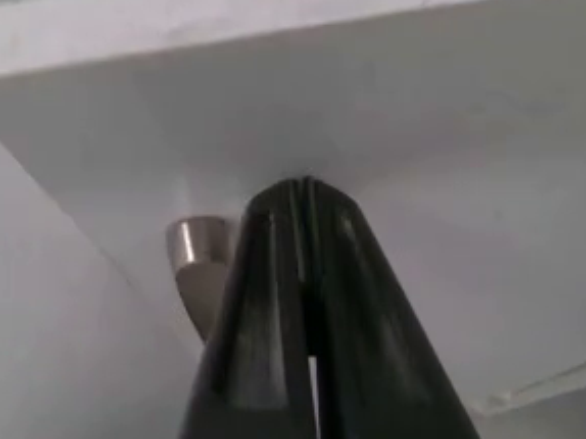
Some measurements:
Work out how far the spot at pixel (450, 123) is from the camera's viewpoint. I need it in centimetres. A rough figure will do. 14
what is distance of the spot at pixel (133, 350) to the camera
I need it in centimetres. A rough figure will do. 85
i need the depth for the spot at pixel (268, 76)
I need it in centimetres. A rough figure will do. 12
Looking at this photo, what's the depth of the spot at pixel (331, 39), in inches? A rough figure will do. 5
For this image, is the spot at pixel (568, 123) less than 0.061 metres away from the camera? No.
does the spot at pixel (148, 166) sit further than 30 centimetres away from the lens No.
